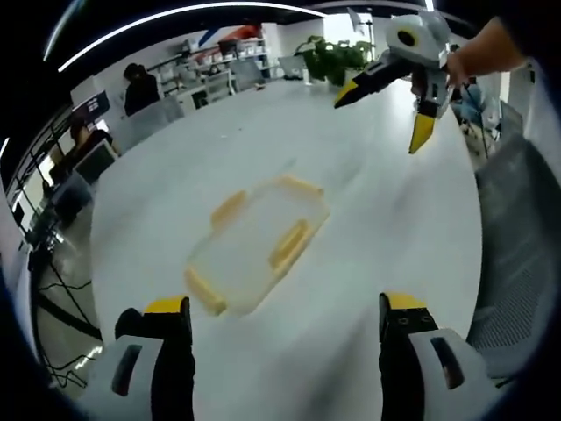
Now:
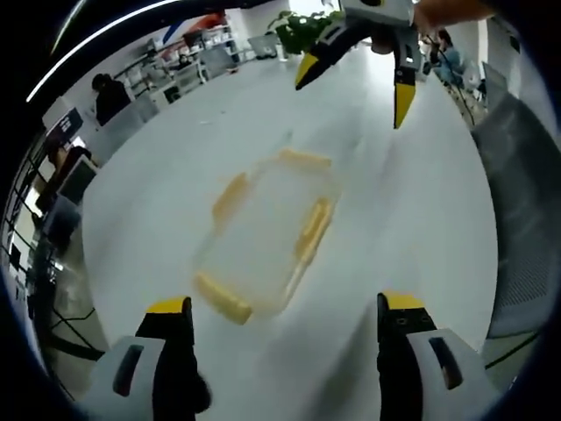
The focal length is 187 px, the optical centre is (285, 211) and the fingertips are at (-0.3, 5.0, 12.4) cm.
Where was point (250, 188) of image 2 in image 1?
[246, 206]
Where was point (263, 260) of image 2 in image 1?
[245, 267]
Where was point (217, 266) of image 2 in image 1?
[207, 265]
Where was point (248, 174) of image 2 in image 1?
[247, 194]
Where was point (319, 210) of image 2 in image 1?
[298, 231]
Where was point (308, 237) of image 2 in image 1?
[282, 253]
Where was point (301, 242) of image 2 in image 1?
[274, 257]
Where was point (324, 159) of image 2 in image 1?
[318, 188]
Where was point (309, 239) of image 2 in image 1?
[284, 255]
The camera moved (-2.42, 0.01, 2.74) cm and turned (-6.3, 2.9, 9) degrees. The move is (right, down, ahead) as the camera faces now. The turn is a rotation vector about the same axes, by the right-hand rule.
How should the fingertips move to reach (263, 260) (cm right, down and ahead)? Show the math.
Match in image 1: (245, 267)
Lens distortion: small
Without the rotation = (245, 267) rotated by (6.3, -2.9, -9) degrees = (244, 252)
Shift in x = 244 - 263 = -19 px
Pixels from centre = 244 - 285 = -41 px
Depth = (focal length × move right - pixels from centre × move ahead) / shift = (187 × (-2.42) - (-41) × 2.74) / (-19) = (-452.54 - (-112.34)) / (-19) = -340.2 / (-19) = 17.9 cm
Right of the camera ≈ -2.2 cm
Down from the camera ≈ 4.9 cm
Offset = (right, down, depth) - fingertips = (-2.2, 4.9, 17.9) - (-0.3, 5.0, 12.4) = (-1.9, -0.1, 5.5) cm
Is that point where the fingertips would close? no
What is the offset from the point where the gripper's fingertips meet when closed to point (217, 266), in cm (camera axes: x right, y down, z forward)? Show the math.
Match in image 1: (207, 265)
Lens distortion: too large to triangulate
Depth ≈ 17.6 cm
Right of the camera ≈ -6.9 cm
Down from the camera ≈ 5.6 cm
Offset = (right, down, depth) - fingertips = (-6.9, 5.6, 17.6) - (-0.3, 5.0, 12.4) = (-6.6, 0.6, 5.2) cm
Is that point where the fingertips would close? no
